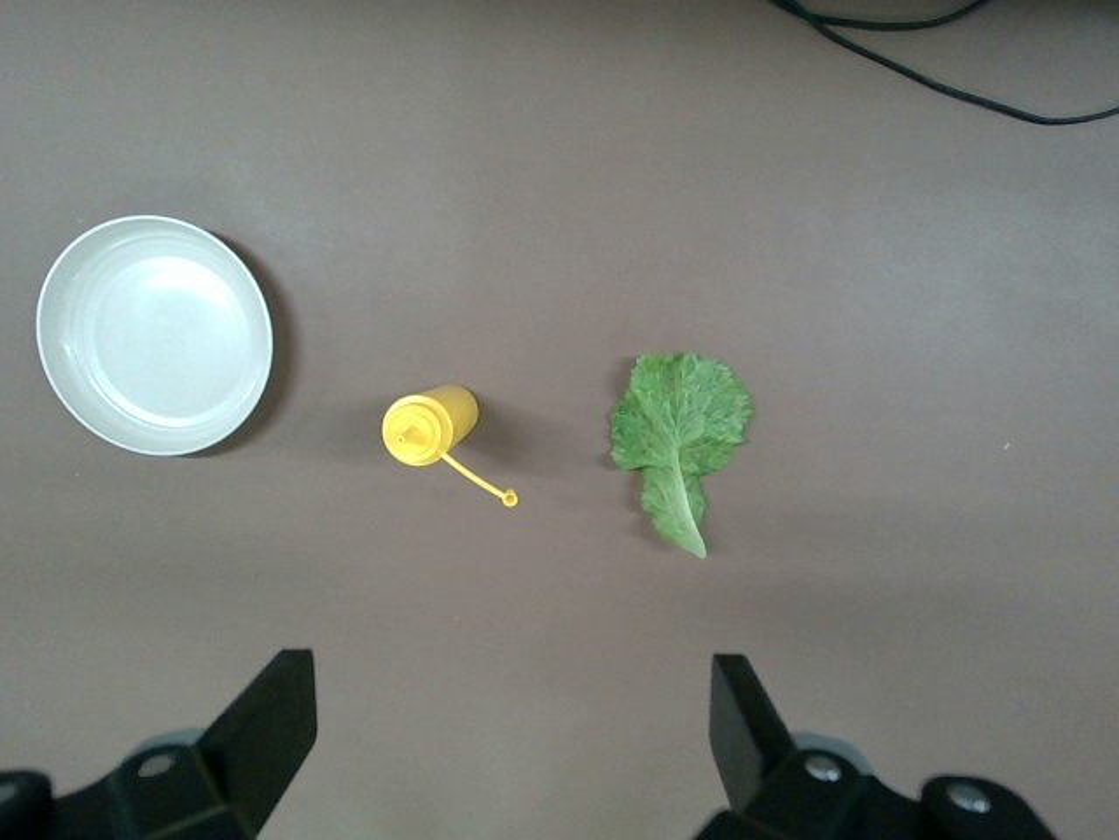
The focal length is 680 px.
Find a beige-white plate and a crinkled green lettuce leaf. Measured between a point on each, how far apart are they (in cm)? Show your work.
Beige-white plate: pixel (154, 333), depth ≈ 57.9 cm
Crinkled green lettuce leaf: pixel (679, 420), depth ≈ 57.1 cm
Gap across the image ≈ 45.6 cm
Depth gap = 57.9 - 57.1 = 0.8 cm
Distance = √(gap across the image² + depth gap²) = √(45.6² + 0.8²) = 45.6 cm
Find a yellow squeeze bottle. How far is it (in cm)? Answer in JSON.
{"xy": [429, 426], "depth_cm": 44.2}
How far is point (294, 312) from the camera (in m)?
0.582
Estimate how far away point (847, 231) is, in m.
0.569
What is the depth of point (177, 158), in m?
0.566
